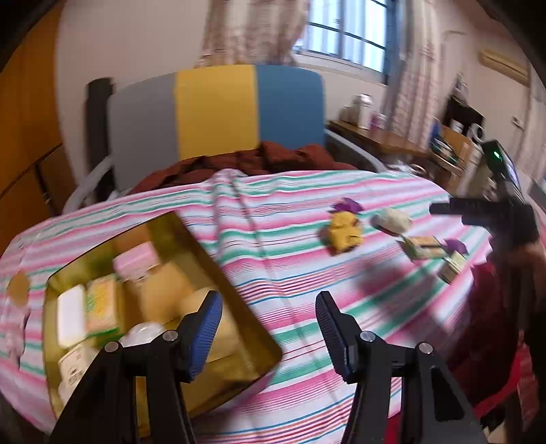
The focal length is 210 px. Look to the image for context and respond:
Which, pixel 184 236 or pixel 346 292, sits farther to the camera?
pixel 184 236

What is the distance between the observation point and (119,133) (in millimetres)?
749

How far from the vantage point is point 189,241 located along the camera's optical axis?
30.8cm

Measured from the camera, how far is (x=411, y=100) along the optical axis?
1071 millimetres

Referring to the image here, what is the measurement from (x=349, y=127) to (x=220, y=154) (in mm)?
816

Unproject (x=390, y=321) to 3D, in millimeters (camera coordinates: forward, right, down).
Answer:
(240, 169, 116)

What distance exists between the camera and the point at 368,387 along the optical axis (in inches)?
2.10

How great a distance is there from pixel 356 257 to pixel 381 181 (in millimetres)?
371

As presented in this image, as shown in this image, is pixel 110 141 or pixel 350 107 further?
pixel 350 107

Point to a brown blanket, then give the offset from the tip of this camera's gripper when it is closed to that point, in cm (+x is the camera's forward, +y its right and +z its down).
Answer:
[259,164], offset (68.5, -3.7, -33.7)

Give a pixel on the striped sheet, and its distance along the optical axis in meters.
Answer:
(307, 212), 0.425 meters

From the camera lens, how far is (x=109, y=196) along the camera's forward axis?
2.958 ft

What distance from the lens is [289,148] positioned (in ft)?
3.328

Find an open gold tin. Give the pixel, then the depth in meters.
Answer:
(238,293), 0.209 meters

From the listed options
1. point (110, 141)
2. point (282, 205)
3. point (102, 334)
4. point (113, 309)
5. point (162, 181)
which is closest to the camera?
point (102, 334)

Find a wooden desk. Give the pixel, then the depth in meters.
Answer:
(385, 136), 1.087 meters

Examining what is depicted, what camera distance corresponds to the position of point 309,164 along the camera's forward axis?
0.600 m

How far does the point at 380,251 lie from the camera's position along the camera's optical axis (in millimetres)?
351

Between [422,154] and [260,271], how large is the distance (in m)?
1.344

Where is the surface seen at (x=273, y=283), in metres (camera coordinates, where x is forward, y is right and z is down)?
(0.280, 0.007, 0.061)

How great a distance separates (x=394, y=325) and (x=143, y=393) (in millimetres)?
332
